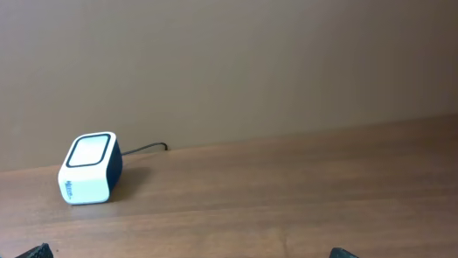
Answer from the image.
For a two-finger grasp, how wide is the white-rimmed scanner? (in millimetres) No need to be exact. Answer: About 106 mm.
